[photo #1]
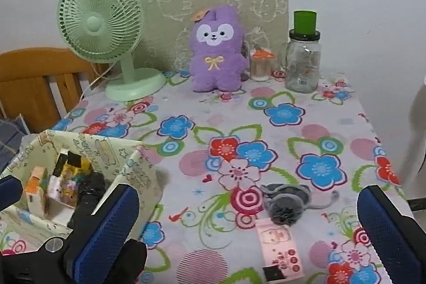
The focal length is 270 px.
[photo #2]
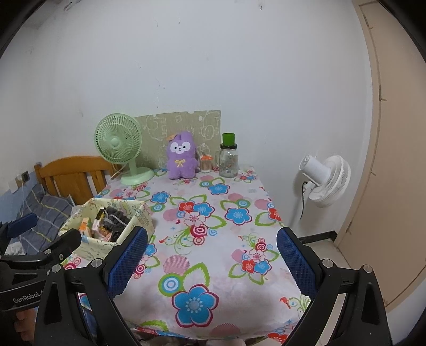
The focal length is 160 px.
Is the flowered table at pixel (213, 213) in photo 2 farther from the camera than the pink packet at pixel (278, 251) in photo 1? yes
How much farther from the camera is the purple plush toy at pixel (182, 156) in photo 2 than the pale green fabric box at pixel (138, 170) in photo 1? 0.40 m
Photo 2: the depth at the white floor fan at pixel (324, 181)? 0.67 m
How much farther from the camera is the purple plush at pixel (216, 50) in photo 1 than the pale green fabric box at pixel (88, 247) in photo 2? 0.36 m
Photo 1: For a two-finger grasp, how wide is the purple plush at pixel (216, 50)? 0.13 m
